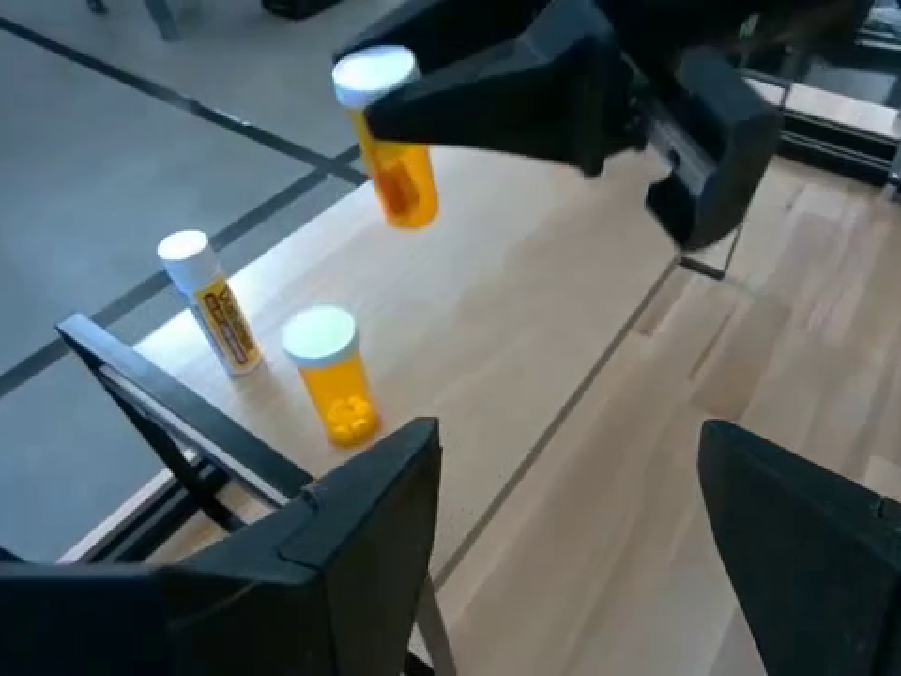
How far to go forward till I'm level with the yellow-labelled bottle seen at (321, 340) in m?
0.110
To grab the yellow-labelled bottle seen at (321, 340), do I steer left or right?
left
